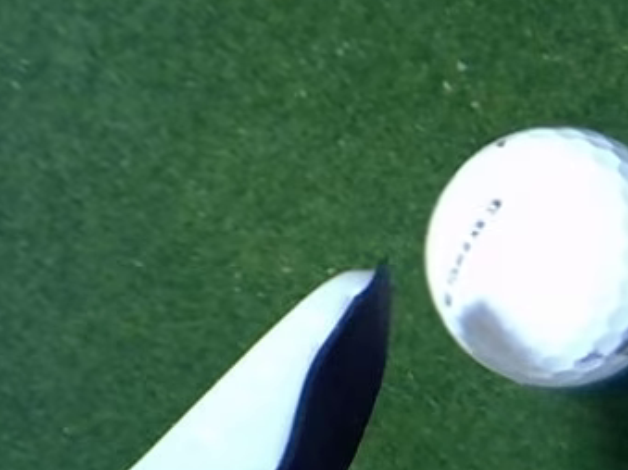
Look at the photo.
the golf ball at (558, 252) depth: 108 millimetres
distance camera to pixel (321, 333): 91 millimetres
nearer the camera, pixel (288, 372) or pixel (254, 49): pixel (288, 372)
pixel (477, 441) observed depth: 145 millimetres
